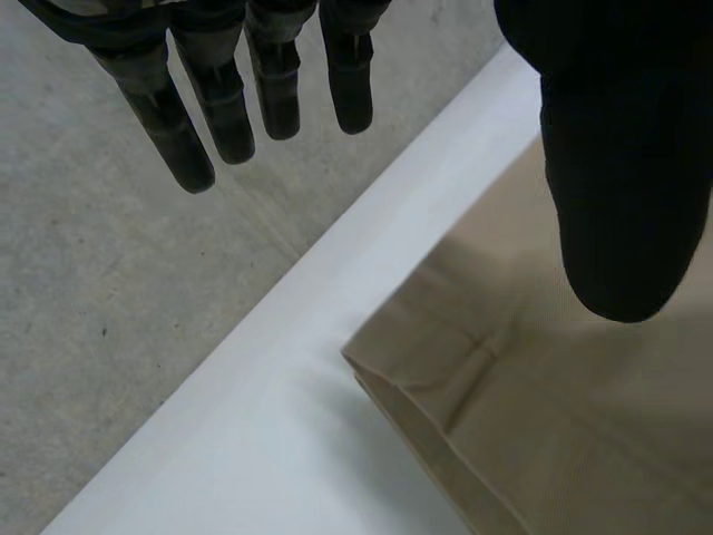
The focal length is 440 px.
- distance from camera to the point at (157, 414) in millimetres? No need to be exact.
- 471 mm
- Measure how far the point at (450, 95) and the point at (152, 380) are from each other. (Unit: millimetres) No need to be exact.
- 571 mm
- How far off is the point at (146, 323) from whoever took this picture in millimetres? No need to be exact.
- 482 mm
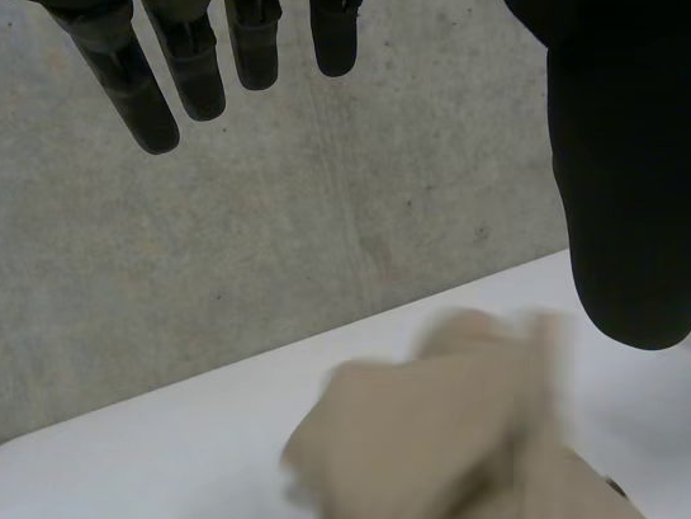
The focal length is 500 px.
- distance from camera to the point at (90, 456) in millimetres? No need to be exact.
- 593 mm
- Measure how far the point at (166, 414) and the point at (293, 292) are from each other. (Unit: millimetres) No need to be exact.
- 236 mm
- How far off is the point at (287, 296) from whoever took this picture in millimetres? No need to be exact.
- 735 mm
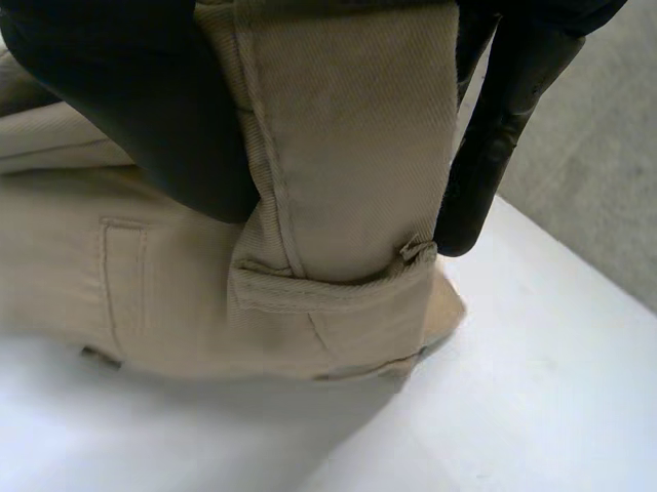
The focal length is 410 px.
- distance from camera to the point at (628, 447) in millimetres? No need to be exact.
- 427 mm
- Measure how far the point at (125, 399) and the point at (568, 71) are from each other. (Unit: millimetres) No need to be exact.
- 755 mm
- How far off is the point at (568, 71) from whoever took this picture in millimetres? No need to be exact.
- 639 mm
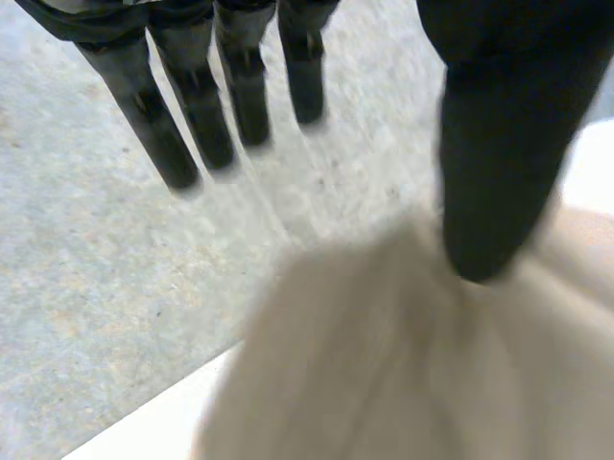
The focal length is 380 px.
- distance from camera to the point at (49, 356) in millimetres? No need to be exact.
- 483 mm
- Measure how far the point at (40, 307) and the point at (327, 88) are from each other. (Unit: millimetres) No need to be exact.
- 516 mm
- How far off is the point at (24, 364) from whoever took this picture in millimetres? No need to be exact.
- 473 mm
